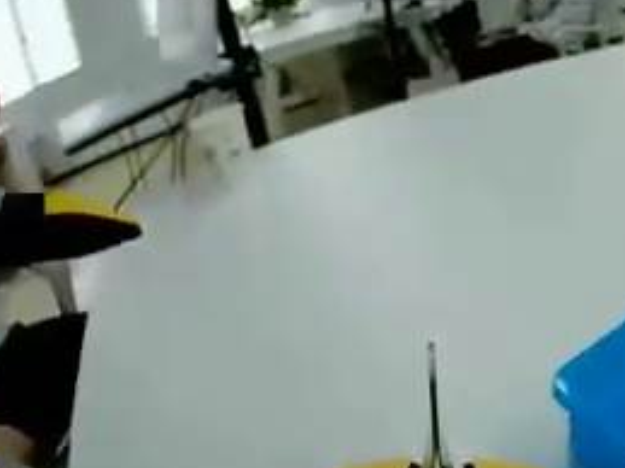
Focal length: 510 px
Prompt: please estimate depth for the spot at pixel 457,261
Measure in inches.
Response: Around 13.5 inches.

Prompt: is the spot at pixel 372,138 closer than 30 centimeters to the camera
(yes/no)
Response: No.

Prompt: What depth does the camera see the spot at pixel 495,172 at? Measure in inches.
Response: Around 17.5 inches.

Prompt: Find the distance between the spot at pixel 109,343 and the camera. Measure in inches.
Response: Around 15.0 inches.

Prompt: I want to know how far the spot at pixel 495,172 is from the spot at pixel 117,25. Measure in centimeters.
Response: Around 423.7 centimeters.

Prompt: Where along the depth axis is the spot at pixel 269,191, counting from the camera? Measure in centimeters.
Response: Around 55.3 centimeters.

